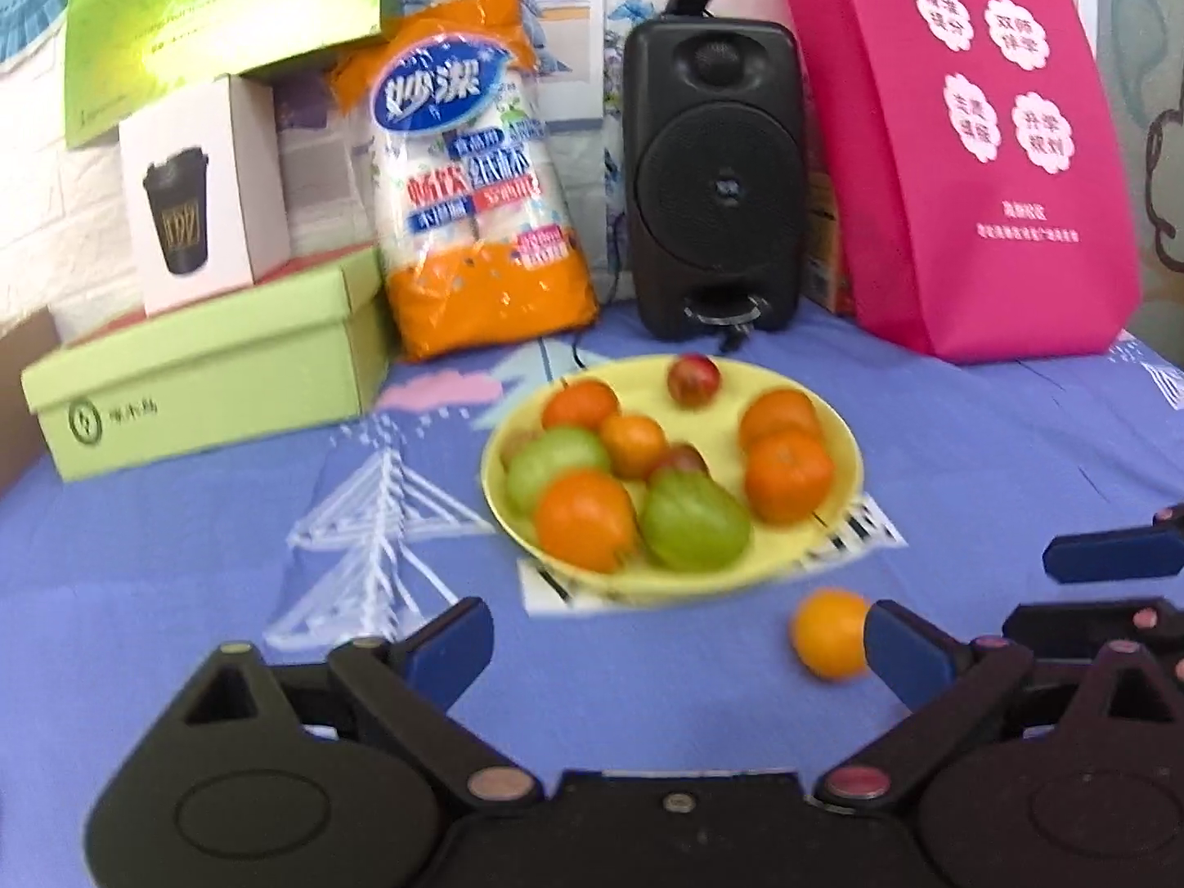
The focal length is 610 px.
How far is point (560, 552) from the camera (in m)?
0.232
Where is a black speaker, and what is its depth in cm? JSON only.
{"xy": [710, 89], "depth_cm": 34.3}
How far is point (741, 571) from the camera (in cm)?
24.5
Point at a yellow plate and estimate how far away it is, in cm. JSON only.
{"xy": [638, 381], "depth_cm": 36.3}
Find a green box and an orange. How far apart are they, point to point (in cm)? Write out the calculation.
Green box: at (293, 352), depth ≈ 30.6 cm
Orange: at (583, 518), depth ≈ 23.1 cm
Gap in the image plane ≈ 21.0 cm
Depth gap = 30.6 − 23.1 = 7.5 cm
Straight-line distance = √(gap in the image plane² + depth gap²) = √(21.0² + 7.5²) = 22.3 cm
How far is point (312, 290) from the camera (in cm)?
29.3
